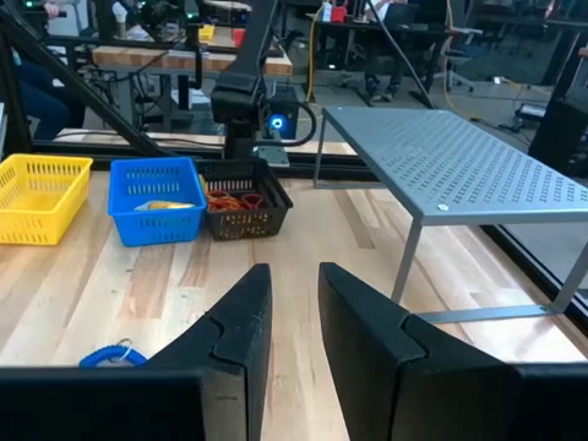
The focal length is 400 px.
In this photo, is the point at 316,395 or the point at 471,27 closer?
the point at 316,395

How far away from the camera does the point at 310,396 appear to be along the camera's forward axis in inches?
13.60

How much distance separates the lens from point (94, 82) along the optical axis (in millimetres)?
1582

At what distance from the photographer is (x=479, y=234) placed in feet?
2.004

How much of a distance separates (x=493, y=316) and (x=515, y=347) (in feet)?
0.139

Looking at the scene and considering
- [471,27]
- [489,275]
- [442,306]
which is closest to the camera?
[442,306]

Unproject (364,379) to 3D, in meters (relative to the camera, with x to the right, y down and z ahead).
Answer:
(0.013, 0.029, 0.075)

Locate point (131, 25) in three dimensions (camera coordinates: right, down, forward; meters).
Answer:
(-0.709, -0.853, 1.679)

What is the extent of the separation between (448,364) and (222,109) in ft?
1.988

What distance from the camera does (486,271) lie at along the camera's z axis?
532mm

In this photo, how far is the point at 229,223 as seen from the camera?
1.631 feet

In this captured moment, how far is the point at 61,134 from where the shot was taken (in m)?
0.739

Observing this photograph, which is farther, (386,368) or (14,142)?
(14,142)

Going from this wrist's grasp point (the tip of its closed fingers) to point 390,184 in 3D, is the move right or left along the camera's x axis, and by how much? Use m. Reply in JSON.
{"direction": "right", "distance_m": 0.095}

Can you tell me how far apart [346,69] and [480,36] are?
1.541 meters

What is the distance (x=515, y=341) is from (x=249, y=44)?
0.542 m

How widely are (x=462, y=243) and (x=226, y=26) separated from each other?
5.618 feet

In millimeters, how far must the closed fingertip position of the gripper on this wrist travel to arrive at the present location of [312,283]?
364

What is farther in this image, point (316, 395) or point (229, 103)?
point (229, 103)

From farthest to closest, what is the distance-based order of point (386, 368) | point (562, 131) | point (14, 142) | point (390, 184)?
1. point (562, 131)
2. point (14, 142)
3. point (390, 184)
4. point (386, 368)

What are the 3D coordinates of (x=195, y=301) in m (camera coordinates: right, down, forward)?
(-0.106, 0.086, 0.420)

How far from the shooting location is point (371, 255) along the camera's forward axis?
0.529 metres

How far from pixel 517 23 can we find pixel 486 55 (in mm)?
399

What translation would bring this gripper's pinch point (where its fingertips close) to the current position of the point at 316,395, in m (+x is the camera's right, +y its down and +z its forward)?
(0.016, 0.133, 0.238)

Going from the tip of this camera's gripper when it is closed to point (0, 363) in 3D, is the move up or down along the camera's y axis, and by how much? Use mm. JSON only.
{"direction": "down", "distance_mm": 106}

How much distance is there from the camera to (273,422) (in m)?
0.322

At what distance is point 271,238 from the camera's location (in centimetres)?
53.7
